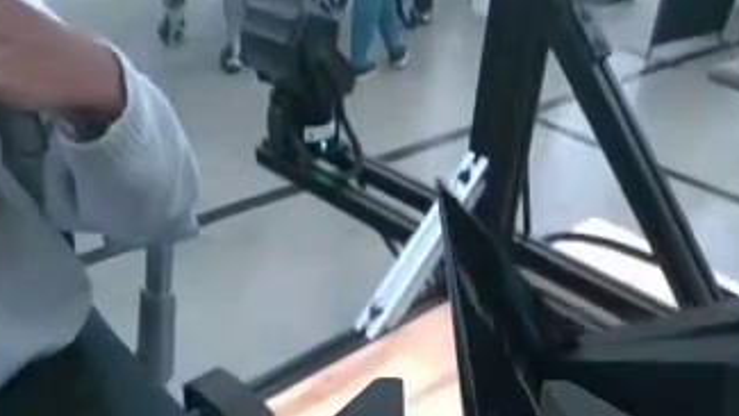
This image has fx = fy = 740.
(1) Is pixel <123, 189> more in the foreground than pixel <701, 121>?
A) No
B) Yes
Solution: B
(2) Is pixel <517, 380> more in the foreground than pixel <371, 269>?
A) Yes
B) No
Solution: A
(3) Is pixel <617, 167> more in the foreground than pixel <223, 337>?
A) Yes
B) No
Solution: A
(4) Report the depth value at pixel <653, 171>.
A) 0.441 m
B) 0.751 m
C) 2.175 m
D) 1.278 m
Solution: A
(5) How far from pixel <517, 380> is pixel <701, 121>?
A) 4.674 m
B) 3.079 m
Solution: B
(6) how far away is pixel <617, 167> from pixel <653, 171>
A) 0.042 m
B) 0.082 m
C) 0.021 m
Solution: C
(7) I want to know how far pixel <371, 269> is from pixel <223, 337>.
A) 0.461 m
B) 0.996 m
Solution: A
